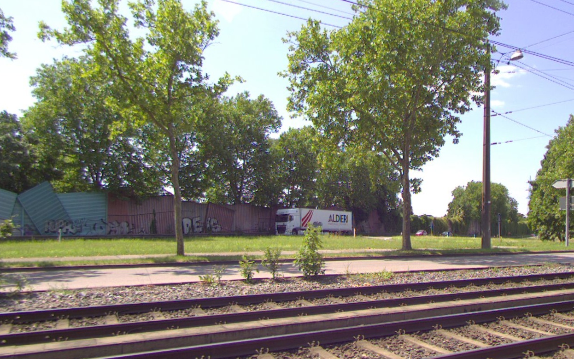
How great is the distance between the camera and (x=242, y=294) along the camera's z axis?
8.26m

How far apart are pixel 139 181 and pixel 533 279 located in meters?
44.5

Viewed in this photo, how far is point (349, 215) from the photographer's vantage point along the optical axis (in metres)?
74.6

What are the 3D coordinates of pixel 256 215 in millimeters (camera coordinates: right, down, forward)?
(-4211, 4966, 64504)

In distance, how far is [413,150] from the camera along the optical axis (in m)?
24.9

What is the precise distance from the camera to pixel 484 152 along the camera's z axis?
25756 millimetres

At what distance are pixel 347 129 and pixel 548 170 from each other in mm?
35418

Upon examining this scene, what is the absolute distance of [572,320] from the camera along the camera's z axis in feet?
21.9

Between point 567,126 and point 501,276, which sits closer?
point 501,276

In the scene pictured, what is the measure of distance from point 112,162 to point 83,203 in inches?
187

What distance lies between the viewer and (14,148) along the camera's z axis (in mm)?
43106

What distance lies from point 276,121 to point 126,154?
2352 cm

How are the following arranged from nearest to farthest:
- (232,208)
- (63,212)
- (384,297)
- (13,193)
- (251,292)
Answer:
1. (384,297)
2. (251,292)
3. (13,193)
4. (63,212)
5. (232,208)

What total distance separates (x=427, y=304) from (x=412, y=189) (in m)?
17.7

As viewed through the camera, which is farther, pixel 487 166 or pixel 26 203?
pixel 26 203

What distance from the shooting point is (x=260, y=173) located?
6248 cm

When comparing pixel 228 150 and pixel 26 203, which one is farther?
pixel 228 150

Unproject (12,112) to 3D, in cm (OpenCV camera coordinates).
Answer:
(-2632, -606, 4704)

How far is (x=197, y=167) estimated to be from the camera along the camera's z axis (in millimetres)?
52724

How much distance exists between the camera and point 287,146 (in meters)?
67.4

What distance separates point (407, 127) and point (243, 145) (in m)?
40.6

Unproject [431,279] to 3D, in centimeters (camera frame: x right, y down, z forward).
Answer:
(337, 224, 1021)

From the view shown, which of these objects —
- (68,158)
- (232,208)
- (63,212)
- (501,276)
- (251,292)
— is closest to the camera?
(251,292)
